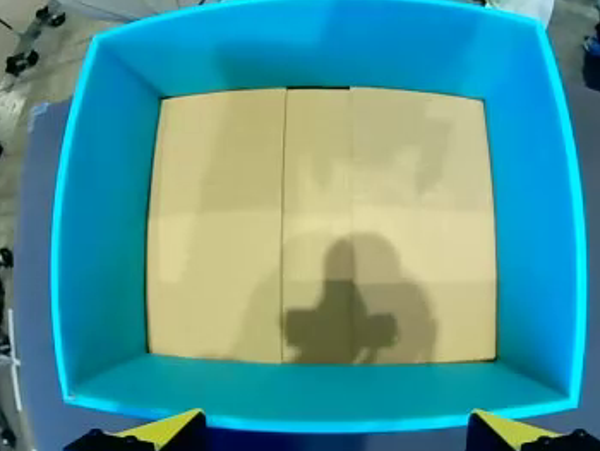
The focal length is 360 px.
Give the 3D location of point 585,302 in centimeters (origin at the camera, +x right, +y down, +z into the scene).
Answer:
(18.8, 4.5, 18.1)

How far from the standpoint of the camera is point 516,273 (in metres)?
0.281

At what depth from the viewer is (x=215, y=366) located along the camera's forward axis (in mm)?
313

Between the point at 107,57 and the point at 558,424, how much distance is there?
596 mm

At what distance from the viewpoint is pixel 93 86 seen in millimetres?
256

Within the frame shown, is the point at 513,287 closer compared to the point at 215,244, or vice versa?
the point at 513,287

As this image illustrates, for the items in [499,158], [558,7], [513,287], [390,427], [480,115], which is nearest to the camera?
[390,427]

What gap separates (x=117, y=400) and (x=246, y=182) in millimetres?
230

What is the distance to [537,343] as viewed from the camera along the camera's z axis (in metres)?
0.231

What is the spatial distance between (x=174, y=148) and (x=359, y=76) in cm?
20.4

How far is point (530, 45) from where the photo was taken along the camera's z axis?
0.743ft

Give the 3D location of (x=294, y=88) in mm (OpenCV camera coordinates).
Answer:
(-9, -146, 367)

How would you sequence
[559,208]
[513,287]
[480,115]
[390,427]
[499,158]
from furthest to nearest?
[480,115] → [499,158] → [513,287] → [559,208] → [390,427]

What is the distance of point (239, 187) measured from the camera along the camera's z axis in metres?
0.356

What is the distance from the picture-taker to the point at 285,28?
0.889 ft

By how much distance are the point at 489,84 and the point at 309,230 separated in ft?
0.778

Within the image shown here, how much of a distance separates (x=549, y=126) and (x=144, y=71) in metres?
0.362

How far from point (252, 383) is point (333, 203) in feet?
0.586

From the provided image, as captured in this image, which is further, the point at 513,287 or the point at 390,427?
the point at 513,287

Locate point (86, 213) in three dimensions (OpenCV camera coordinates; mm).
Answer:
(-175, -16, 261)

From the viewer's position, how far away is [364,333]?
322mm

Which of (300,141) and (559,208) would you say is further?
(300,141)

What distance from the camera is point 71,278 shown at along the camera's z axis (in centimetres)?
23.5
